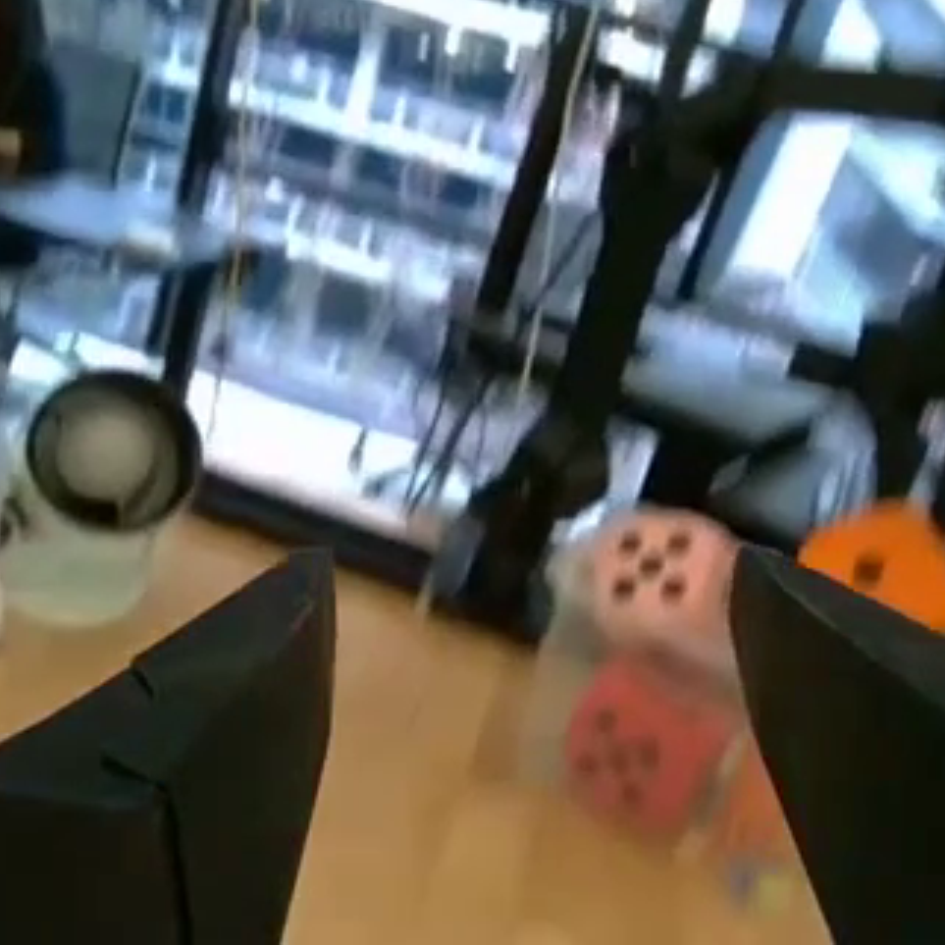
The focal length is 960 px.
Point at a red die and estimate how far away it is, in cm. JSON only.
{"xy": [649, 734], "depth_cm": 58.2}
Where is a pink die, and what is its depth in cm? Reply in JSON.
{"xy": [660, 557], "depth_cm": 56.2}
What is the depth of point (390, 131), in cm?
305.3
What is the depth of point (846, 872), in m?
0.082
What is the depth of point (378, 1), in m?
2.953
